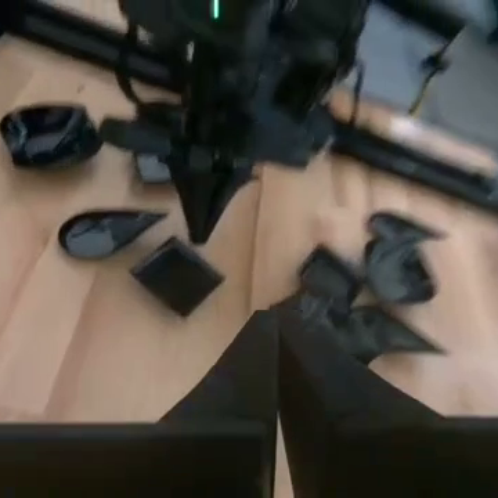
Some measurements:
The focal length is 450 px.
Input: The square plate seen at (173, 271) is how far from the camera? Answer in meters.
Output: 0.400
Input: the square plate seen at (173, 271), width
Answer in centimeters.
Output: 6.3
